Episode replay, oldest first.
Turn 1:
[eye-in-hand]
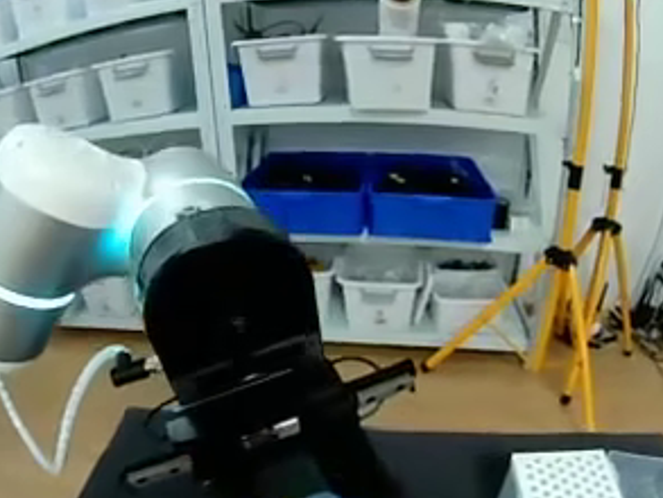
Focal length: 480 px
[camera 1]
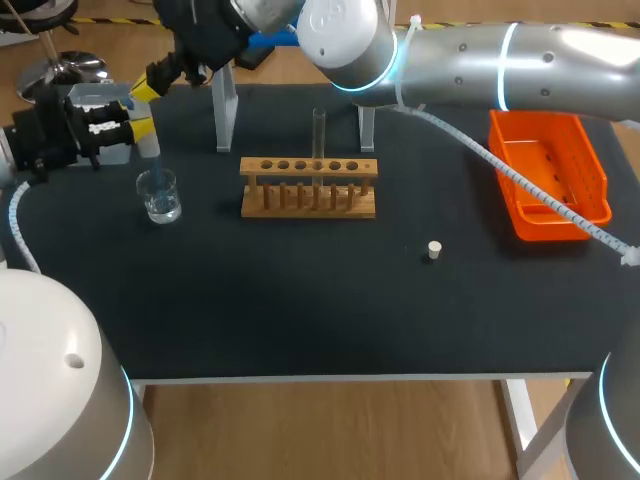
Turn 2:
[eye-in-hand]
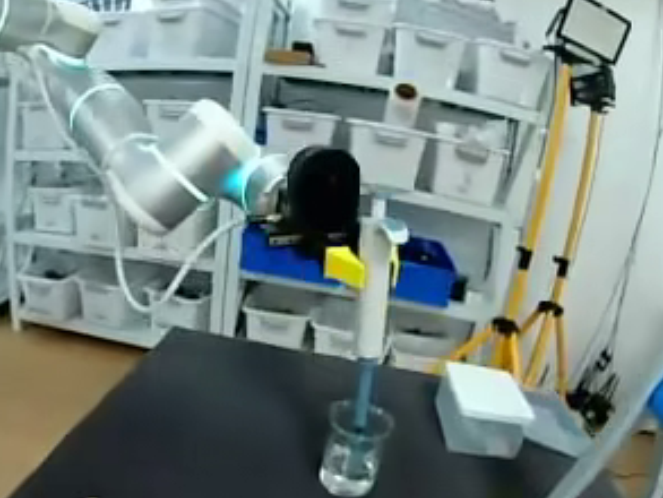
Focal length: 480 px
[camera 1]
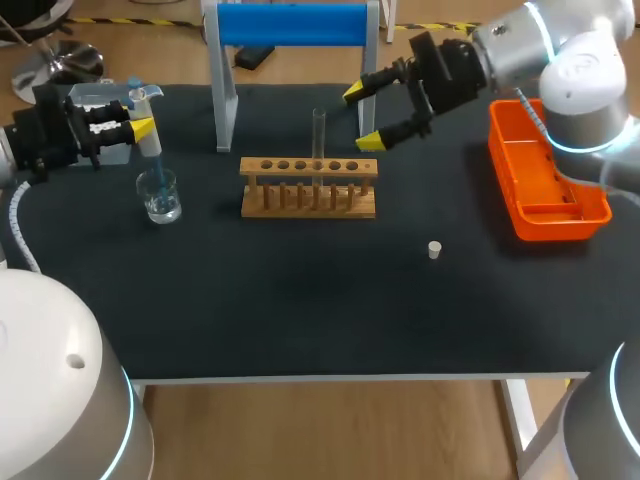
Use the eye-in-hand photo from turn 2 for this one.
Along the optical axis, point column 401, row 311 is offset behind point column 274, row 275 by 0.40 meters.
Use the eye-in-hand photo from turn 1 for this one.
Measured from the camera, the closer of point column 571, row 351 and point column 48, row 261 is point column 48, row 261.
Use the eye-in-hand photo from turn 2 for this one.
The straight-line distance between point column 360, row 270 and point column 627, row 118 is 2.47 meters.
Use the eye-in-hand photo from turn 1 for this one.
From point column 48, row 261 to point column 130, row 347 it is 1.85 meters.
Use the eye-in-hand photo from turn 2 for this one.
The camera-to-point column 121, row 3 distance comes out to 2.25 meters.
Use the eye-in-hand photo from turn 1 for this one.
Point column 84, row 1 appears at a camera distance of 1.47 meters.
